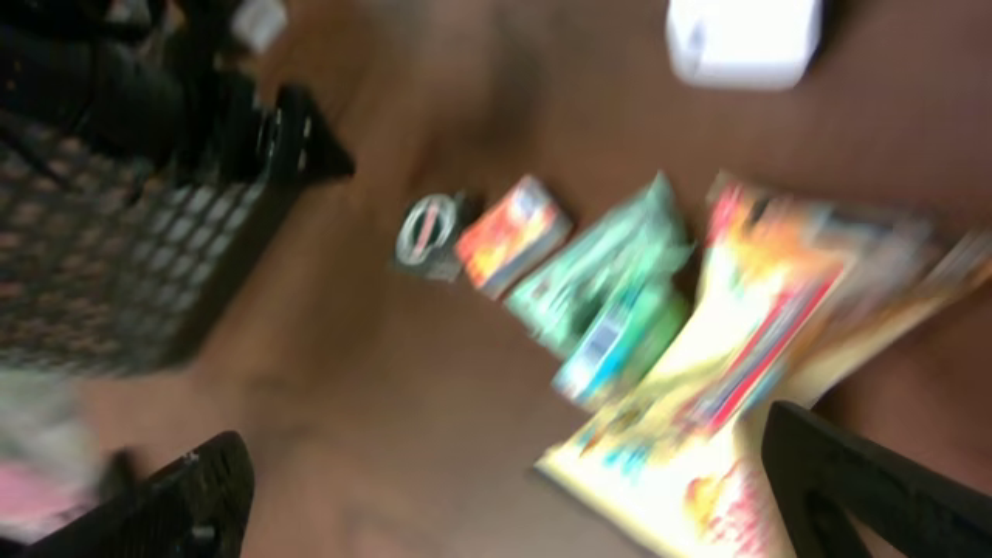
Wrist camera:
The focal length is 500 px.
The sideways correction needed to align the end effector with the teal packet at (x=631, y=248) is 8.2 cm right.
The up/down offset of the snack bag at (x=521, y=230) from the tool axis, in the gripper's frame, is 4.8 cm down.
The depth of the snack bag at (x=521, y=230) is 36.0 cm.
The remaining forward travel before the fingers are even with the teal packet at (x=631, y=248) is 20.8 cm.
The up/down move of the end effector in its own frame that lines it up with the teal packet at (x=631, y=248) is 3.8 cm down.
